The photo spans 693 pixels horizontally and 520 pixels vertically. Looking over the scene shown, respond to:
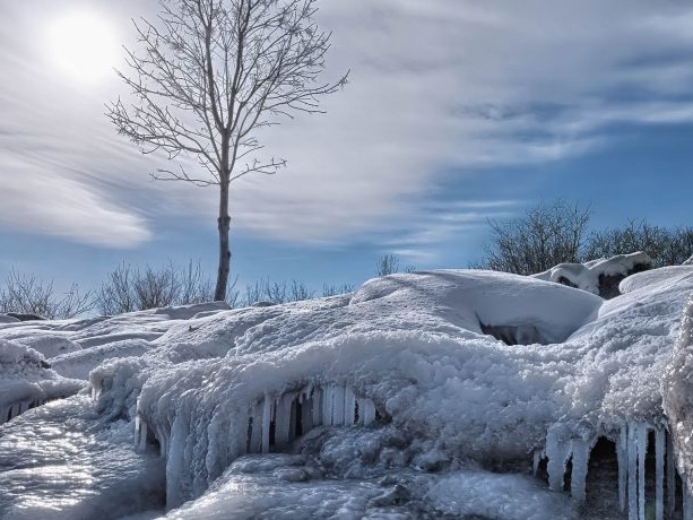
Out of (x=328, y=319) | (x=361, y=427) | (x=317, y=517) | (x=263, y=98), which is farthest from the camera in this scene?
(x=263, y=98)

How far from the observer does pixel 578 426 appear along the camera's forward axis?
1.73m

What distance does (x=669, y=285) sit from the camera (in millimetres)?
3107

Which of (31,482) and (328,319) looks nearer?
(31,482)

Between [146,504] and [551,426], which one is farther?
[146,504]

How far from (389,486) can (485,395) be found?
1.34ft

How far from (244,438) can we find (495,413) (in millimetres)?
909

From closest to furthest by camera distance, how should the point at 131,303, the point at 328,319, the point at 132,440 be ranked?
the point at 132,440 → the point at 328,319 → the point at 131,303

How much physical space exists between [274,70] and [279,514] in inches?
495

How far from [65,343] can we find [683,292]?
5.11 metres

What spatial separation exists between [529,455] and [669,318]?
33.7 inches

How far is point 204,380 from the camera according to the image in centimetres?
259

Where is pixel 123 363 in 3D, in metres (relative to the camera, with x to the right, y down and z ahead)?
(-1.17, 0.54, 3.44)

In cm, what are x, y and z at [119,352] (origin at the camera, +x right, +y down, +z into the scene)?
(-175, 71, 505)

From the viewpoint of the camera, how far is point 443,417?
1.94m

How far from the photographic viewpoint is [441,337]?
234cm

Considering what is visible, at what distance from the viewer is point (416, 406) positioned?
6.60ft

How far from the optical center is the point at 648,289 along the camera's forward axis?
11.6 ft

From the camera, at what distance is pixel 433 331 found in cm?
308

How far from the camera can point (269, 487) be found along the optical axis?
1.80 meters

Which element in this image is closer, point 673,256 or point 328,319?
point 328,319

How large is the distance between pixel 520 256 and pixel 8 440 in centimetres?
1656

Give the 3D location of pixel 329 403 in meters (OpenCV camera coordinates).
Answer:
(-0.06, 0.49, 2.26)
